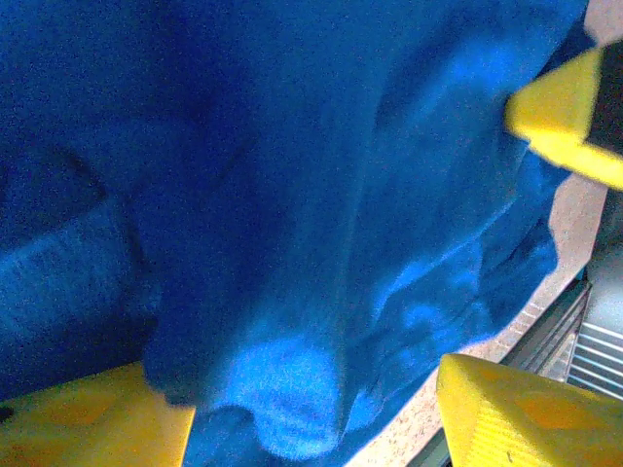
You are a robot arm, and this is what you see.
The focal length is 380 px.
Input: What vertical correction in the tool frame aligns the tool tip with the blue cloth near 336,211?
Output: 33 millimeters up
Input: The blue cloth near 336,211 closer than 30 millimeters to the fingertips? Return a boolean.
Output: false
